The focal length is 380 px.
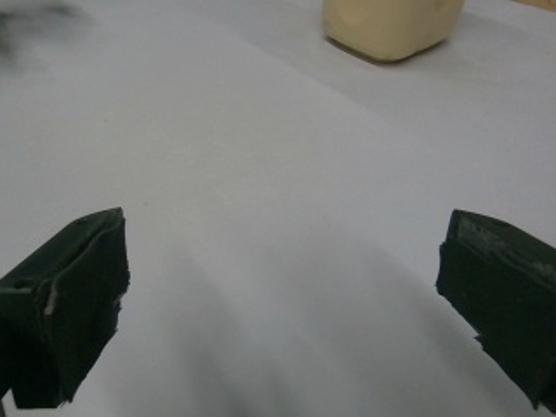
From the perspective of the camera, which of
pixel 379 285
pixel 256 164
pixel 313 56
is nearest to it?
pixel 379 285

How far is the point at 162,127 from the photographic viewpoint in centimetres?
23.3

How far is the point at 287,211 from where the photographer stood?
0.612ft

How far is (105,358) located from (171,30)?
295 millimetres

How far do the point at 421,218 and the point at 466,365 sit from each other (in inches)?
2.70

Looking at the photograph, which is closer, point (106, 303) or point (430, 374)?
point (106, 303)

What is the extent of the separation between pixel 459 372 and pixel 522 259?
0.260ft

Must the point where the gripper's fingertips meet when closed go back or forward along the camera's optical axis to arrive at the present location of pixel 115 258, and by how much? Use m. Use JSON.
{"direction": "back", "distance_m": 0.031}

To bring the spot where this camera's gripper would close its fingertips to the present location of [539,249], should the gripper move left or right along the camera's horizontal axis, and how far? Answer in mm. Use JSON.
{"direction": "right", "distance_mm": 51}

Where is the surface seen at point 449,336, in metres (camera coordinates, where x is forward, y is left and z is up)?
(0.145, -0.063, -0.047)

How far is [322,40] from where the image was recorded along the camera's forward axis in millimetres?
311

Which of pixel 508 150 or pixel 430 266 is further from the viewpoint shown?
pixel 508 150

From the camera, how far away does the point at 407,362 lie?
0.138 m

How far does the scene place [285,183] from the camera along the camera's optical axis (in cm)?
20.0

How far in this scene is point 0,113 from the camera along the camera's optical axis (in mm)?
247

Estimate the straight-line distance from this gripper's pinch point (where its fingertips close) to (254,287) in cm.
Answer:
5.3

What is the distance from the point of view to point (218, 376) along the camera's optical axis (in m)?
0.133

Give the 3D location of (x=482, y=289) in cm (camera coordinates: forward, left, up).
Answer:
(8.4, -4.3, -1.7)

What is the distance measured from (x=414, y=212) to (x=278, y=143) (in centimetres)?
8.4

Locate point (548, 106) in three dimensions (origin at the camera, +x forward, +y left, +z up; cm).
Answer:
(24.6, -16.5, 6.2)

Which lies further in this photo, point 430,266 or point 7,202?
point 7,202

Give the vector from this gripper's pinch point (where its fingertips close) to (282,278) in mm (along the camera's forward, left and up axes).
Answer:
(48, -3, -23)

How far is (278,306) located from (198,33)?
0.887 feet

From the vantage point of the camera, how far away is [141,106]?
0.250 meters

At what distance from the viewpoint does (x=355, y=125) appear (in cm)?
23.4

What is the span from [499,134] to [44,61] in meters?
0.339

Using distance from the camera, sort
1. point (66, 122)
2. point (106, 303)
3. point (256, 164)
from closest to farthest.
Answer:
point (106, 303) → point (256, 164) → point (66, 122)
